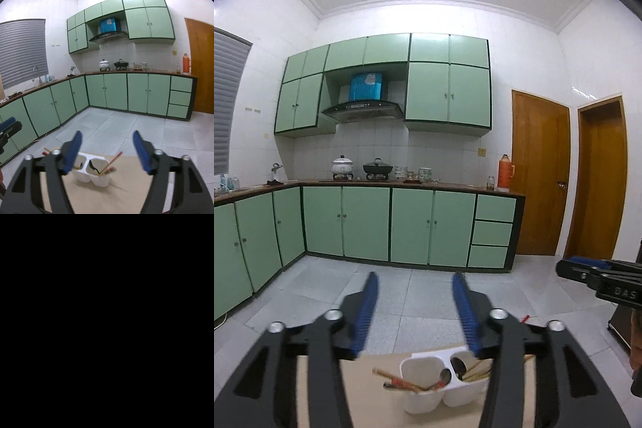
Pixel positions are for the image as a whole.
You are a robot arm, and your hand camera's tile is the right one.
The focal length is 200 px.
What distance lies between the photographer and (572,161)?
2.04 metres

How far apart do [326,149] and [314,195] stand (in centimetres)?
75.8

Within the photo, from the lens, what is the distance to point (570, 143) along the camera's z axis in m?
2.02

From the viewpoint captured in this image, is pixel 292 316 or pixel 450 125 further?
pixel 450 125

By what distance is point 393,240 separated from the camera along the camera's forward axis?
1780mm

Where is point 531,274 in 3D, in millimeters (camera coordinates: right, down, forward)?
(1077, 608, 1817)

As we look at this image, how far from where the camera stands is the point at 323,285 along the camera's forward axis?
1376 mm

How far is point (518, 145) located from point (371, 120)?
5.557ft

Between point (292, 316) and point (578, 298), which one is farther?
point (578, 298)

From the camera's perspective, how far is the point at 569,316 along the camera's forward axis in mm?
1121

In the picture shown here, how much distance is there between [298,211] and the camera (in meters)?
1.69

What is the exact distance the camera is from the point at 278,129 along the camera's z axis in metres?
1.65

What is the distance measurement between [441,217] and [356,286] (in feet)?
2.98

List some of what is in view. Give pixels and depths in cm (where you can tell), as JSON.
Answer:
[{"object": "spoon", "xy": [443, 377], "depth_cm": 22.5}, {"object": "white two-cup holder", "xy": [433, 400]}, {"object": "tan table", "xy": [362, 389], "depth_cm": 26.7}]

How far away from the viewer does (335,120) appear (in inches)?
78.61

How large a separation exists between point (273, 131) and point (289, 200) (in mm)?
980

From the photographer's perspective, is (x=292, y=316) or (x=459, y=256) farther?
(x=459, y=256)

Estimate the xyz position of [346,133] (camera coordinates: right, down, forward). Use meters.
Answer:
(-0.927, -0.950, 2.091)
